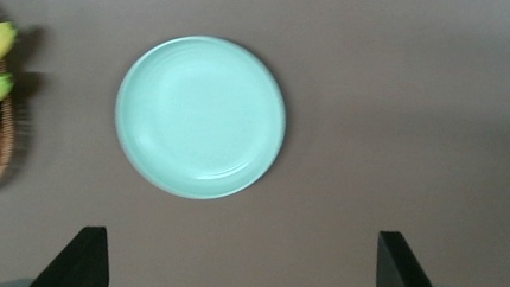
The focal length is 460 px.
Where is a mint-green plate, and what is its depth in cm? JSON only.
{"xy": [201, 118], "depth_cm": 56.7}
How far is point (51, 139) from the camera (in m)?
0.587
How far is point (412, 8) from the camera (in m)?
0.529
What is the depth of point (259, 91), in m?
0.552
